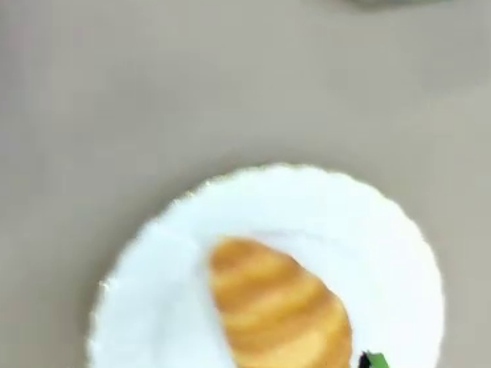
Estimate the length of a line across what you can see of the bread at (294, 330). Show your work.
True size: about 6.8 cm
Opposite edges: (229, 351), (346, 314)
Apparent size = sqrt((346 - 229)^2 + (351 - 314)^2) = 123 px
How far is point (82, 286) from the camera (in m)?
0.272
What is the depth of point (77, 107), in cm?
25.1
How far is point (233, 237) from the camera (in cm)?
25.6
